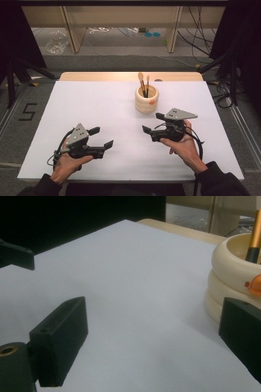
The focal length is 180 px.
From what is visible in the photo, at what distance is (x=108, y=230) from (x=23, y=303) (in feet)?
1.109

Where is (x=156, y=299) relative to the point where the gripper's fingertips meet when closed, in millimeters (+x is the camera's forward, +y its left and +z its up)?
(182, -31, -2)

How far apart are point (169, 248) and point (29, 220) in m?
0.560

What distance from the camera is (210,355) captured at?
0.207 meters

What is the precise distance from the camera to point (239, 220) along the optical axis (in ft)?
6.094

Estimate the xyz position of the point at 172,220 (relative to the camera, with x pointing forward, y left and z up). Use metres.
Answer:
(2.269, -0.545, 0.955)

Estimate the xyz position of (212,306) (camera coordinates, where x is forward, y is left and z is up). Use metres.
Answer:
(0.233, -0.110, -0.017)

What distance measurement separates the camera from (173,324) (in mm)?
249

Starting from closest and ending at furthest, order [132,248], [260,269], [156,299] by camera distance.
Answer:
[260,269]
[156,299]
[132,248]

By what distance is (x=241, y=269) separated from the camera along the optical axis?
173mm

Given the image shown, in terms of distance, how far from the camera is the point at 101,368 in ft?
0.701

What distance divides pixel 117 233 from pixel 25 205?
15.02 inches

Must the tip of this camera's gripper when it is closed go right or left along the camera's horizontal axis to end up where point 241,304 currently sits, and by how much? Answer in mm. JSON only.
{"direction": "right", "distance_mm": 41}

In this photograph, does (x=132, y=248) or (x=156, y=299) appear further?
(x=132, y=248)

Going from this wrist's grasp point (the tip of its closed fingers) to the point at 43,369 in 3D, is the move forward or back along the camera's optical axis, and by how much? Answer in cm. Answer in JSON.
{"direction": "back", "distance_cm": 4.5}

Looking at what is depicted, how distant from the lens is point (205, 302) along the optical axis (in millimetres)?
254

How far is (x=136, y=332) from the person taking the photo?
0.811ft

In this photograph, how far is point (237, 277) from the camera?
0.177 m

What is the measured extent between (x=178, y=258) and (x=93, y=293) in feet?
0.646

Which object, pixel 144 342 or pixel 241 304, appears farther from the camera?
pixel 144 342

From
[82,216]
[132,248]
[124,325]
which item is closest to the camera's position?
[124,325]

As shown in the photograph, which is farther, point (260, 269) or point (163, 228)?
point (163, 228)

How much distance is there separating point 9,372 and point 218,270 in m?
0.206

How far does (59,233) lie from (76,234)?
0.084m

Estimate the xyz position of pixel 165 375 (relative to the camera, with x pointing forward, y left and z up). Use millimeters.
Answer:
(197, -39, -91)

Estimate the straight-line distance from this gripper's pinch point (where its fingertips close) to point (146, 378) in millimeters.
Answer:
123

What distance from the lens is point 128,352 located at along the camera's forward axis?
0.741 feet
